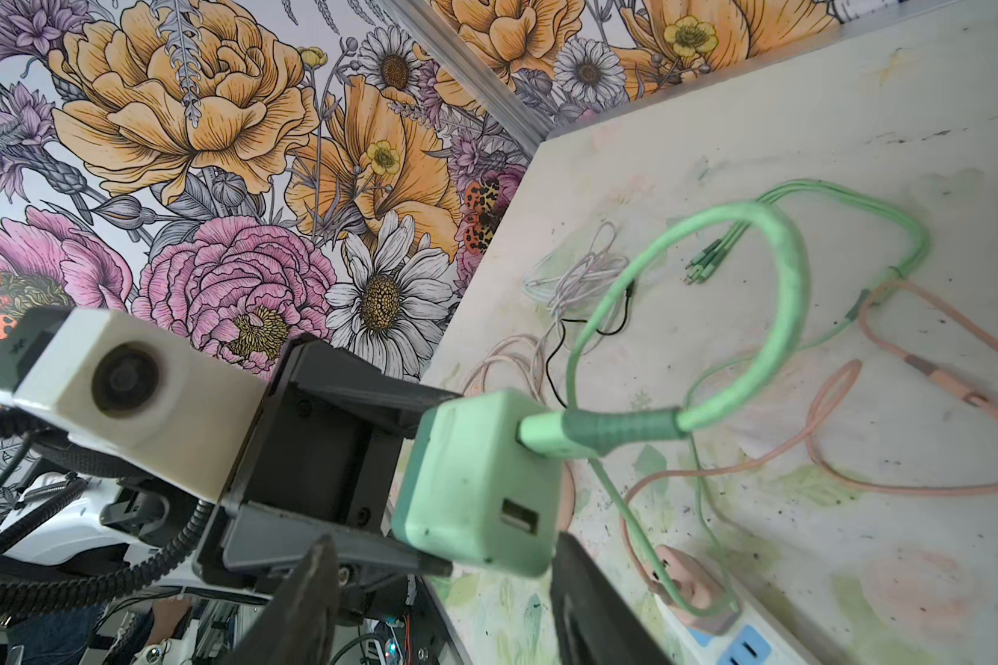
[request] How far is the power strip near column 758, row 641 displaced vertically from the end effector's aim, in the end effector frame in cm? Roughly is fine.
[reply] down by 18
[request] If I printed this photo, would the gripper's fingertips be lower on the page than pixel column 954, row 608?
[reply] no
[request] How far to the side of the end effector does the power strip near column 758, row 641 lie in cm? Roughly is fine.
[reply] right by 19
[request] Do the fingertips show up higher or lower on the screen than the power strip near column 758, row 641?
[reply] higher
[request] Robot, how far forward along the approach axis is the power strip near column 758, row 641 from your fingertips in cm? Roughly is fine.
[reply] 7
